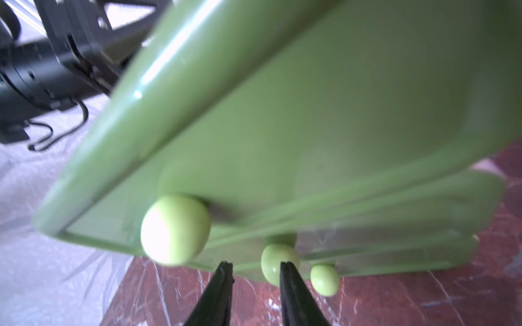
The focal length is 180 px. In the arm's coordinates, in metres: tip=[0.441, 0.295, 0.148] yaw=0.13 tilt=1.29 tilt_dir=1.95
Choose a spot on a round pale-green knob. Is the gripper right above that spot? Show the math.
Round pale-green knob: pixel (165, 249)
Spot straight below the gripper: (256, 268)
Offset right in the image ~ 0.005 m (as if seen from straight overhead; perspective puts the point's pixel left of the landing spot)
Offset up in the image ~ -0.006 m (as if seen from straight overhead; perspective puts the point's pixel above the landing spot)
Image right, in the arm's axes = (cos(yaw), sin(yaw)) = (cos(0.13), sin(0.13)) = (0.992, 0.130)
Image up, in the arm's axes = (-sin(yaw), cos(yaw)) = (-0.130, 0.992)
Move = offset right * image right + offset up * image up = 0.005 * (0.992, 0.130) + (-0.006) * (-0.130, 0.992) = (0.006, -0.005) m
New position = tip + move = (0.441, 0.295) + (0.006, -0.005) = (0.447, 0.290) m
Distance to move = sqrt(0.006**2 + (-0.005)**2) = 0.008 m
Lined up (within 0.02 m)? 0.008 < 0.02, so yes
